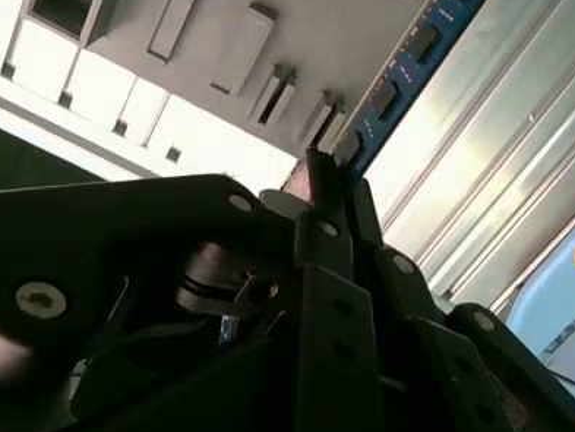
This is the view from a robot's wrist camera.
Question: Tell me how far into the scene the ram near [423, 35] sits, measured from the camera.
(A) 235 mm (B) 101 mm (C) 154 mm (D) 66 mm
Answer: (C) 154 mm

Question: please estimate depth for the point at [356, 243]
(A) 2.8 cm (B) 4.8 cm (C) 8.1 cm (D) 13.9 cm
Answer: (D) 13.9 cm

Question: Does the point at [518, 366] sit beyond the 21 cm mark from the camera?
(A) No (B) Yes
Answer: (A) No

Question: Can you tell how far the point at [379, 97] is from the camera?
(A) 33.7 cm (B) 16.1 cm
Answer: (B) 16.1 cm

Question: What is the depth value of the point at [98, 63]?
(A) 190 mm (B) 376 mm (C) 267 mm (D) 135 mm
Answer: (B) 376 mm

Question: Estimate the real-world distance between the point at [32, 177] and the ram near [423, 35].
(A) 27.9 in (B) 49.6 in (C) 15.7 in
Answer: (B) 49.6 in

